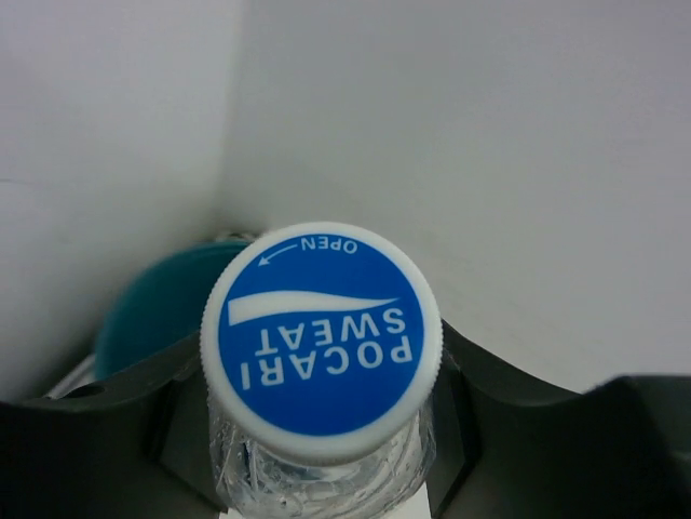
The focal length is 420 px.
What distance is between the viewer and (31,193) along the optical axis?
427 mm

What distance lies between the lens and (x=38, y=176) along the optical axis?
1.386 ft

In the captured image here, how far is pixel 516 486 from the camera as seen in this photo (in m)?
0.060

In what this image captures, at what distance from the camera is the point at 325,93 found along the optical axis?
58.7 centimetres

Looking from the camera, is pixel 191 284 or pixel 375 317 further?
pixel 191 284

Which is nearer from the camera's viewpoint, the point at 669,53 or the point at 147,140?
the point at 669,53

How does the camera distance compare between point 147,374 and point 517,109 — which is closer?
point 147,374

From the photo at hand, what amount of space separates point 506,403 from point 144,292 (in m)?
0.391

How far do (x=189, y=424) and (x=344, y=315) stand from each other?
4.0 cm

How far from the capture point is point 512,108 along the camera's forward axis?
490 millimetres

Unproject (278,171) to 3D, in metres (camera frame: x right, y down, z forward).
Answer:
(-0.119, -0.159, 0.714)

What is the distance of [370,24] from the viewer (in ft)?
1.656

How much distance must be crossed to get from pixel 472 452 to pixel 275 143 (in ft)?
2.173

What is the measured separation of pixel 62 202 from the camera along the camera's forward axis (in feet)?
1.542

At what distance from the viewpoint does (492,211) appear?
58.1cm

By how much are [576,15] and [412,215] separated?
31.5cm

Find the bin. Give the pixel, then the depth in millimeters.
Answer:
[151,314], 420 millimeters

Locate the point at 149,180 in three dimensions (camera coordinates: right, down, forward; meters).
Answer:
(-0.279, -0.119, 0.587)
